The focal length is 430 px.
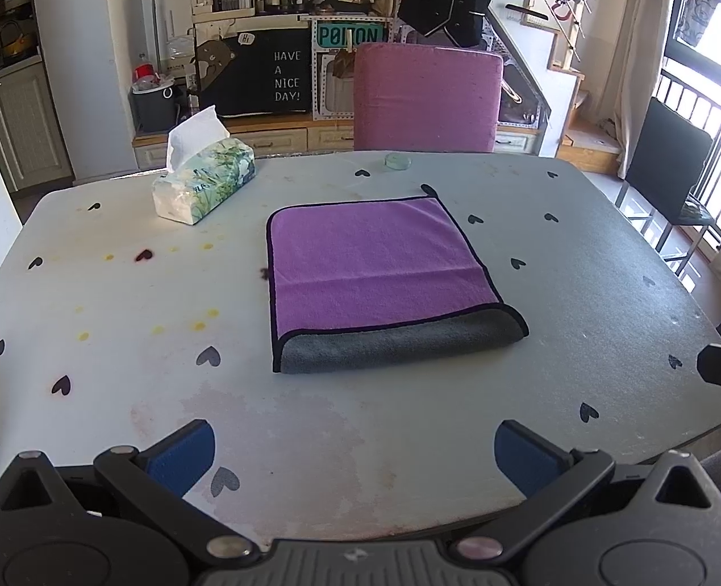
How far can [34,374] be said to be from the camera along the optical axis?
1.331 feet

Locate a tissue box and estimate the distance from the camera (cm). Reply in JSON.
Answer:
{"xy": [205, 183], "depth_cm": 60.9}

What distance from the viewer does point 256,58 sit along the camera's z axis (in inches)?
75.51

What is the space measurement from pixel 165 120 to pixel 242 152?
5.845ft

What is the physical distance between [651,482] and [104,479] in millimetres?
122

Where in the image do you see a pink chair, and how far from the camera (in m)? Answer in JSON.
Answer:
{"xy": [427, 98], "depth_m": 1.909}

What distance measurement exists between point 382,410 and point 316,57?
2.00 m

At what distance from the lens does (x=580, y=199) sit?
2.526 ft

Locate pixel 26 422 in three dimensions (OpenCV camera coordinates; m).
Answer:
(-0.385, 0.141, 0.359)

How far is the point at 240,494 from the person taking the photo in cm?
34.3

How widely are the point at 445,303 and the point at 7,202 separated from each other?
4.499ft

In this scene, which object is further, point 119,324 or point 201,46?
point 201,46

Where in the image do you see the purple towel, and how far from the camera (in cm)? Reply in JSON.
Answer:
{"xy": [373, 263], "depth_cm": 57.1}

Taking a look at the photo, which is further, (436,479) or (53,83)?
(53,83)

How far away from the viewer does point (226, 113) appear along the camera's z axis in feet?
6.93

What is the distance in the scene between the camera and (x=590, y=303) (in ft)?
1.81

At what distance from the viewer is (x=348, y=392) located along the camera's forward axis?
16.95 inches

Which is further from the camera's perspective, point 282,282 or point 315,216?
point 315,216

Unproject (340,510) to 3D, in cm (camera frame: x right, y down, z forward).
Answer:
(-1.8, 19.1, 34.0)

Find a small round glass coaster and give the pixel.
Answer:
[397,161]

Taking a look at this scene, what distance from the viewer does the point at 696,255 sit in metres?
2.08

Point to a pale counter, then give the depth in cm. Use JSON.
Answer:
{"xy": [129, 320], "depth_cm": 48.1}
